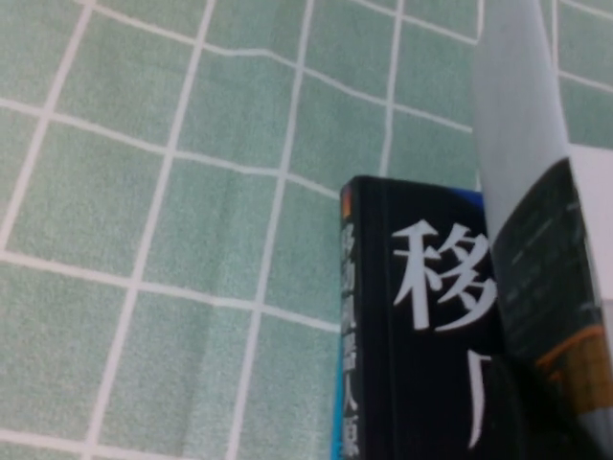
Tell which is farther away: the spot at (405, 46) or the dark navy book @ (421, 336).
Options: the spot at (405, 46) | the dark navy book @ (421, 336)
the spot at (405, 46)
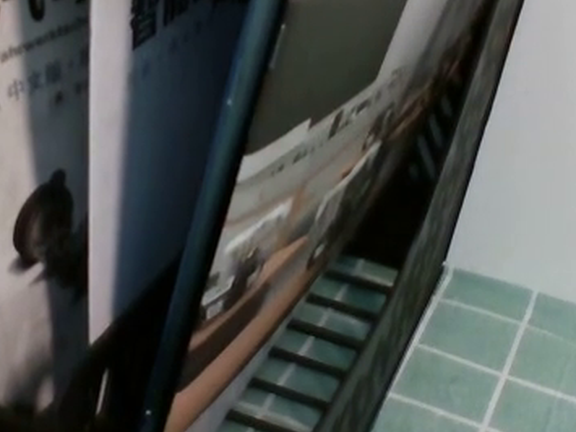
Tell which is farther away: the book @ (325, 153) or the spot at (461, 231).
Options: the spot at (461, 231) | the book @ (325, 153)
the spot at (461, 231)
